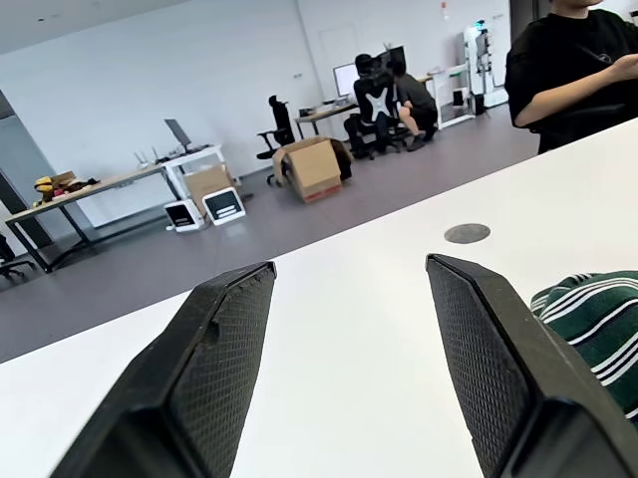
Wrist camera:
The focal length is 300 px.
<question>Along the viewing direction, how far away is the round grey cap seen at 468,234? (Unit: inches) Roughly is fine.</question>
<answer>Depth: 17 in.</answer>
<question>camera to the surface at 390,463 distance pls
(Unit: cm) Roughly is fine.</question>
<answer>Its depth is about 21 cm.</answer>
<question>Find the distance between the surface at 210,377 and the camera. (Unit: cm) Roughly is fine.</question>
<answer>It's 6 cm away.</answer>
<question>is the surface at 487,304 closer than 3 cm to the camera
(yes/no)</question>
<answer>no</answer>
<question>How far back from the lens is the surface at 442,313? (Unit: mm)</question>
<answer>Estimated at 91 mm.</answer>
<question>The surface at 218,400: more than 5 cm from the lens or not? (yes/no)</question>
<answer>yes</answer>
